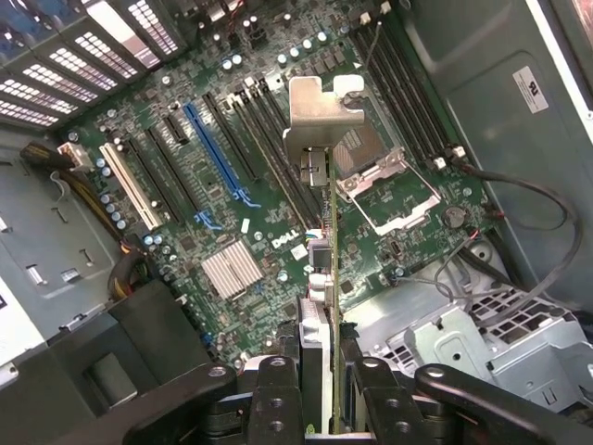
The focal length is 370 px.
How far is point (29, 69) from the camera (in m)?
0.237
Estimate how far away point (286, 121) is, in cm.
33.6
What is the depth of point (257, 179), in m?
0.340
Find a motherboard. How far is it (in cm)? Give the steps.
Location: (195, 175)
Edges: (203, 29), (365, 299)
Size in pixels = √((365 − 203)² + (299 − 29)²) = 315 px
Actual size ≈ 29.2 cm
Depth = focal length × actual size / size in pixels = 370 × 29.2 / 315 = 34.3 cm
